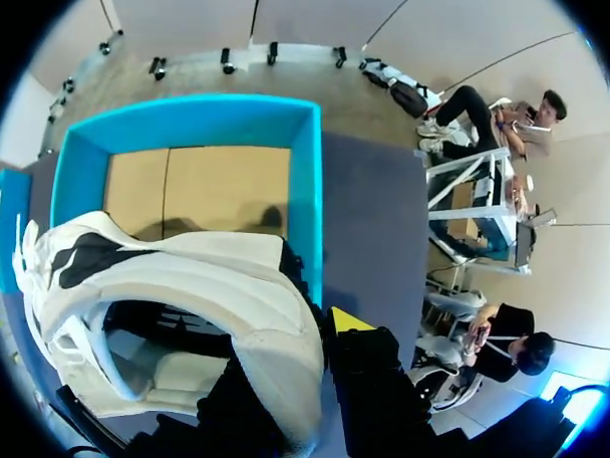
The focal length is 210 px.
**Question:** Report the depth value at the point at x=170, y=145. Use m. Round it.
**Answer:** 0.28 meters

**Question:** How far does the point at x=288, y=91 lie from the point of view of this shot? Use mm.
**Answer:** 1127 millimeters

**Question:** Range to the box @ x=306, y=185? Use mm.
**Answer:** 241 millimeters

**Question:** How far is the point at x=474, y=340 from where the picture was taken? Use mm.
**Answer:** 552 millimeters

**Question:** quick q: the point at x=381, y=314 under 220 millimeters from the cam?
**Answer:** no

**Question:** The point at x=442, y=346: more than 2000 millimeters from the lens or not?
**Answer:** no

